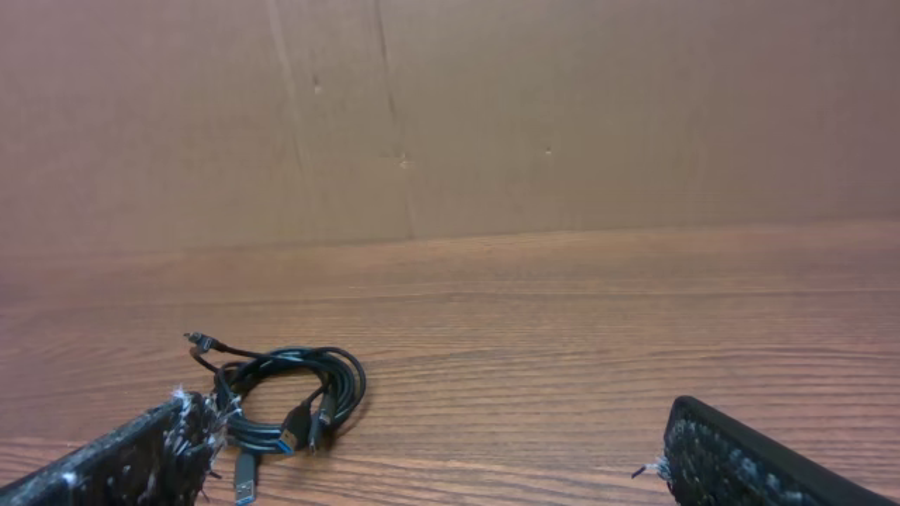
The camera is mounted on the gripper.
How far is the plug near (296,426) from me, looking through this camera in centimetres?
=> ~32 cm
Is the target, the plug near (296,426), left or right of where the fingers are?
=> Left
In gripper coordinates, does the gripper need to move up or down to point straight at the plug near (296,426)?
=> Down
